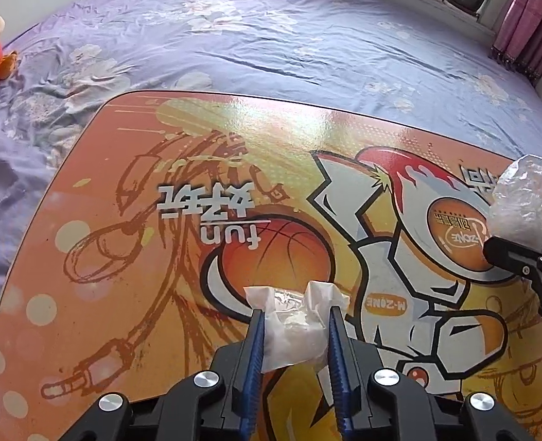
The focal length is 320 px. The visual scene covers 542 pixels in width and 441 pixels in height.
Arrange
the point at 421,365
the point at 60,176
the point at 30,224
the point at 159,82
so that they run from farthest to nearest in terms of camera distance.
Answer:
1. the point at 159,82
2. the point at 60,176
3. the point at 30,224
4. the point at 421,365

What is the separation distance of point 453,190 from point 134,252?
217 mm

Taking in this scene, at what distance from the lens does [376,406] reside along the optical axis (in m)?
0.066

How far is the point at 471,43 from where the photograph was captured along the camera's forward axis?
113.9 cm

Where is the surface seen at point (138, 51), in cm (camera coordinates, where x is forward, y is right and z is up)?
(72.4, -37.1, 46.4)

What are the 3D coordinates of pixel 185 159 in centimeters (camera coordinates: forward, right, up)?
(19.3, -5.4, 3.8)

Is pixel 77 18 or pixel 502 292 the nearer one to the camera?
pixel 502 292

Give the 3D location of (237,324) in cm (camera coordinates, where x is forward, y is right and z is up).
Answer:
(13.6, -1.6, -4.7)

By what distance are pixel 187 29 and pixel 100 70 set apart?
1.056ft

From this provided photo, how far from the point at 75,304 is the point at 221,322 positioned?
0.075 m

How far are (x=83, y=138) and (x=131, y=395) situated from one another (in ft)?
0.585

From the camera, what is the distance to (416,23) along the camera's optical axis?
44.82 inches

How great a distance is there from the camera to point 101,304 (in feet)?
0.437

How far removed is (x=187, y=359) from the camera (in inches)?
4.89

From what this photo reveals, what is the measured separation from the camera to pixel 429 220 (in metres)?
0.187

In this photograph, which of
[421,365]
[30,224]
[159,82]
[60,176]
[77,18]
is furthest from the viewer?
[77,18]

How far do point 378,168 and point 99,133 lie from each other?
203 millimetres

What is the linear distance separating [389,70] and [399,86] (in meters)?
0.085

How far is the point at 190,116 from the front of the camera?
221 mm

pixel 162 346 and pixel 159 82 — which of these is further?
pixel 159 82

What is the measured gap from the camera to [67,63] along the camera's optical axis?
2.161ft

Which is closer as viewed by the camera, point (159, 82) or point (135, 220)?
point (135, 220)

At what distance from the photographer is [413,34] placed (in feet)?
3.499
